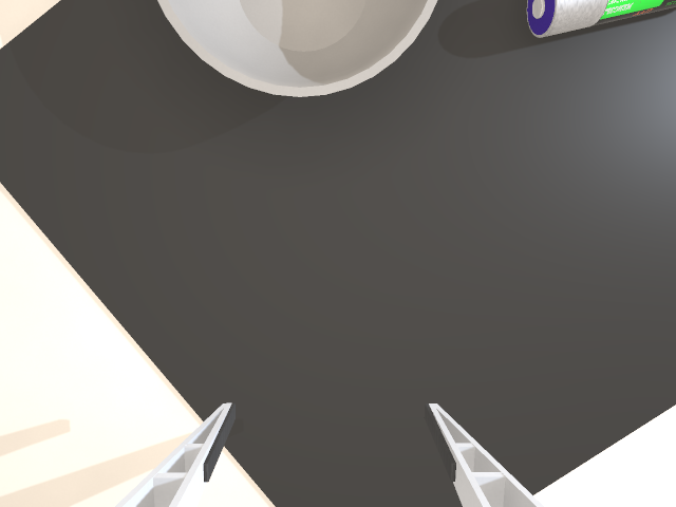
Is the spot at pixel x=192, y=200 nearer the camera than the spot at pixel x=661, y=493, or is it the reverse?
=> the spot at pixel x=192, y=200
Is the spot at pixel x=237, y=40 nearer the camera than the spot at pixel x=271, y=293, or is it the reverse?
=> the spot at pixel x=237, y=40
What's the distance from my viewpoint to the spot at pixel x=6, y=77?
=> 16 centimeters
